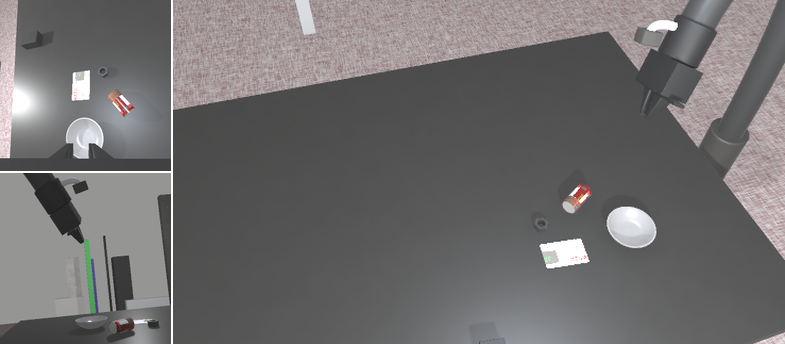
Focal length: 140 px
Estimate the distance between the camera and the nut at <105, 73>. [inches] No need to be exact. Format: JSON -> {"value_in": 15}
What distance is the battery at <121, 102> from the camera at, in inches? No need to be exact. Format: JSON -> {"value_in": 13}
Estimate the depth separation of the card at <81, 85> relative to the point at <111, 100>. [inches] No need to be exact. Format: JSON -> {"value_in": 3}
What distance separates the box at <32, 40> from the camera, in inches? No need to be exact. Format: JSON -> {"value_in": 20}
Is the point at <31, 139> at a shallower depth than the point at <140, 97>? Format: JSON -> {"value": false}
